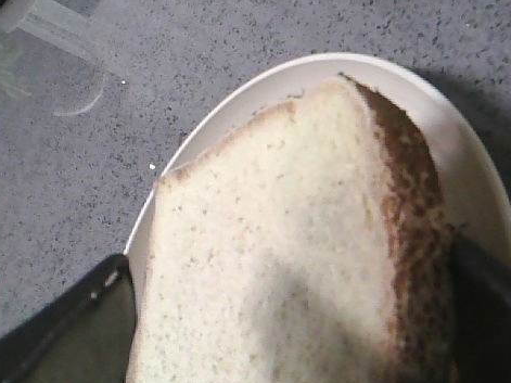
the round white plate at [478, 209] left-right relation to gripper - right
fingertips to the bread - right: 0.001 metres, down: 0.004 metres, forward: 0.002 metres
the round white plate at [478, 209] ahead of fingertips along the gripper's axis - 0.026 metres
